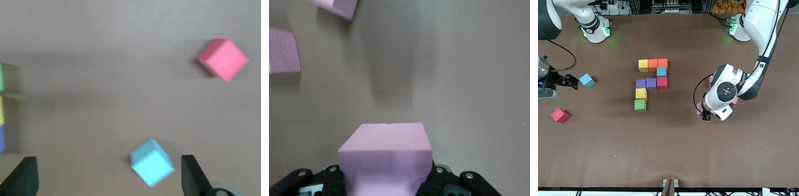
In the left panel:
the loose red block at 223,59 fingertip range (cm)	37.0
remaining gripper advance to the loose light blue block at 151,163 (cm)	31.1
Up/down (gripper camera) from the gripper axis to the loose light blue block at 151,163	down
